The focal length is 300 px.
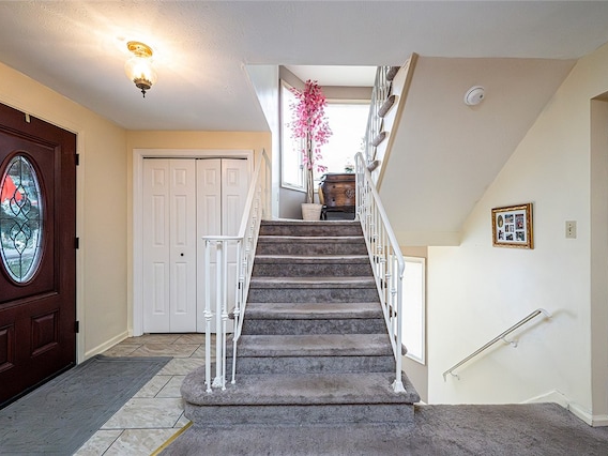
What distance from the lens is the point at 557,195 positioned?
2014 mm

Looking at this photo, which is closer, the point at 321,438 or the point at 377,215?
the point at 321,438

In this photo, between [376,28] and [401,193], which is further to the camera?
[401,193]

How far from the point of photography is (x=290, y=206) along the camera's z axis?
15.6 ft

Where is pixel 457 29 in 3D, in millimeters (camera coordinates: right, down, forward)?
(840, -1082, 1609)

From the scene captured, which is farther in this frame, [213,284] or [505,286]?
[213,284]

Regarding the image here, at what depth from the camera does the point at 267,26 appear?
63.9 inches

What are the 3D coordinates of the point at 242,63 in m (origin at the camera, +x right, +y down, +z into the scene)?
(-0.41, -1.09, 2.00)

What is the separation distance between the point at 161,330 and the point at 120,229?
3.92 feet

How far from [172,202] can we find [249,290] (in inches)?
62.3

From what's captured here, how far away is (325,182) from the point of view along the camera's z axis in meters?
4.26

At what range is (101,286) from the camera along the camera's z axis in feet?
9.77

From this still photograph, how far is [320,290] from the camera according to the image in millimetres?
2518

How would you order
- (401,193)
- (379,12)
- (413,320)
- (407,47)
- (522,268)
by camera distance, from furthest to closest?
(413,320) > (401,193) > (522,268) > (407,47) > (379,12)

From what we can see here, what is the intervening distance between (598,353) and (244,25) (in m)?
2.80

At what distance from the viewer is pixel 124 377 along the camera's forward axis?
2397 mm

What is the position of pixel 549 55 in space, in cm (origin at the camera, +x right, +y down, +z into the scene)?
(154, -108, 183)

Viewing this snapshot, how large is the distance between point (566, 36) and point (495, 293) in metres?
2.05

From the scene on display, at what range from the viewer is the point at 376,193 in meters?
2.55

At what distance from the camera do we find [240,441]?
1627mm

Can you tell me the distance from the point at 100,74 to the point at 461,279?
381cm

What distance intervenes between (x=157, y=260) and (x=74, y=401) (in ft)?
5.15

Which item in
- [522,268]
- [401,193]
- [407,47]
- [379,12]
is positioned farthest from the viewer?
[401,193]
